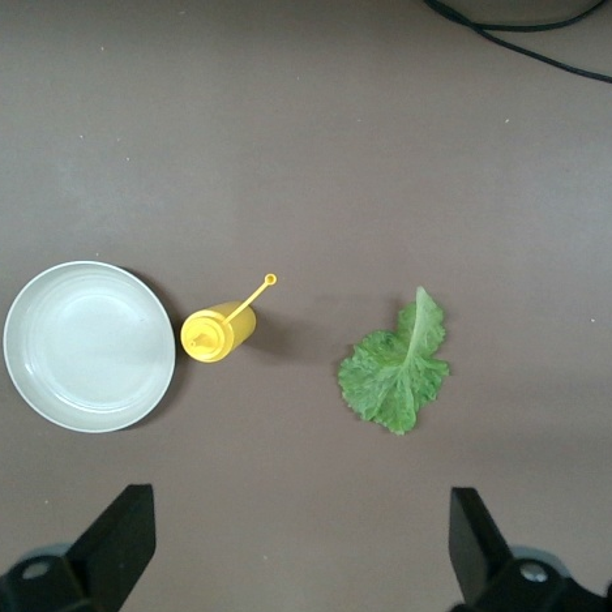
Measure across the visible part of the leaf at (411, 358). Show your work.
True span: about 14.0 cm
Endpoints: (357, 413), (443, 327)
Apparent span = sqrt((443 - 357)^2 + (413 - 327)^2) = 122 px
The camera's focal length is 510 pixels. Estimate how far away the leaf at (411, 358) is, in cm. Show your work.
Depth = focal length * true span / apparent span = 510 * 14.0 / 122 = 58.5 cm
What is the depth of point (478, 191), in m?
0.573
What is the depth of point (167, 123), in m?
0.569
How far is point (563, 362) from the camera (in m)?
0.592
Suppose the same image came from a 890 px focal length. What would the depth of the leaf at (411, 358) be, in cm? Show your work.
Depth = focal length * true span / apparent span = 890 * 14.0 / 122 = 102.1 cm
